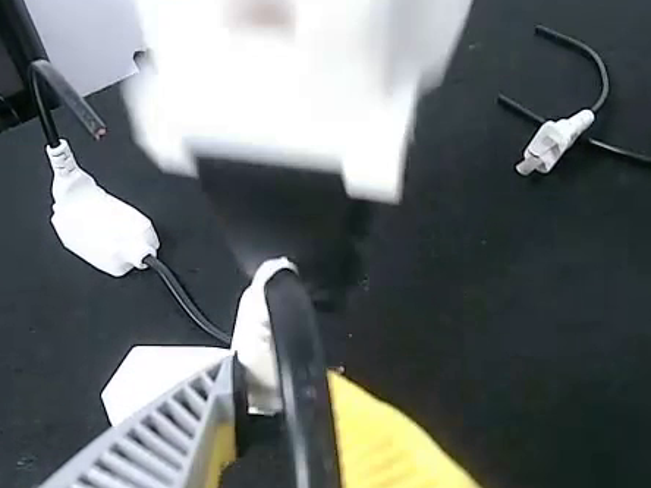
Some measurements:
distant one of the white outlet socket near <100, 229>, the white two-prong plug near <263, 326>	the white outlet socket
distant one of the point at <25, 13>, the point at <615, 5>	the point at <25, 13>
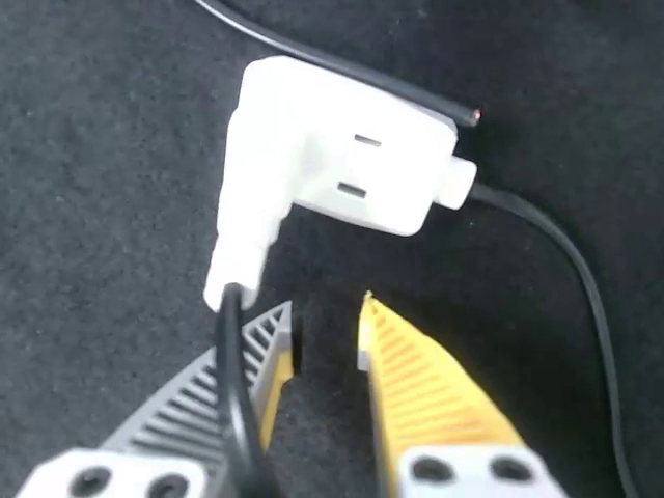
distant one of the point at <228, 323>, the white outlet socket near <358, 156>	the white outlet socket near <358, 156>
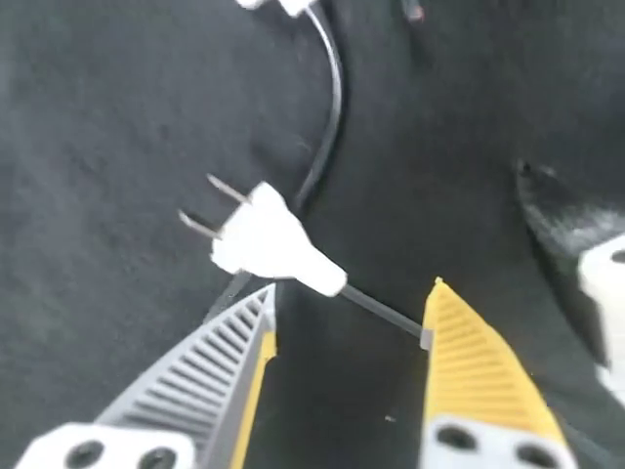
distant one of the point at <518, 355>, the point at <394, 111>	the point at <518, 355>
